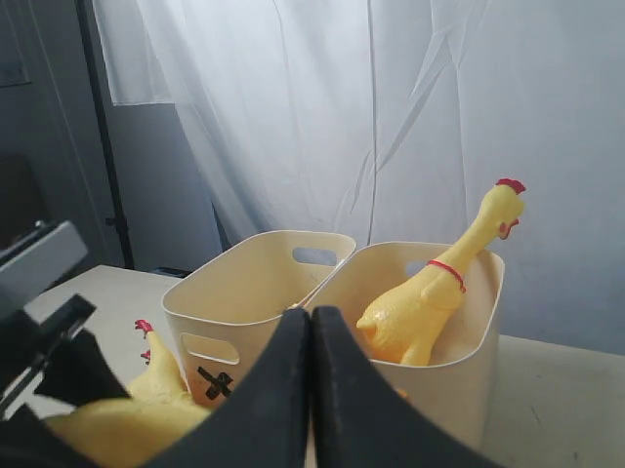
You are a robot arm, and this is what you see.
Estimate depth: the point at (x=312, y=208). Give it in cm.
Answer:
I'd estimate 93.9 cm.
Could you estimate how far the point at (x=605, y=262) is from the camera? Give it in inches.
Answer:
It's roughly 26.4 in from the lens.
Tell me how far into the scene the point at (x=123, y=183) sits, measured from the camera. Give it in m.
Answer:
About 1.487 m from the camera.
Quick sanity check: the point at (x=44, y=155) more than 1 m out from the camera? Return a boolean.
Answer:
true
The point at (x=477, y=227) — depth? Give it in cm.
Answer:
Around 57.1 cm.
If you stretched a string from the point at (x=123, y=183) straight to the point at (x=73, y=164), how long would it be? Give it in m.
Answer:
They're about 0.469 m apart.
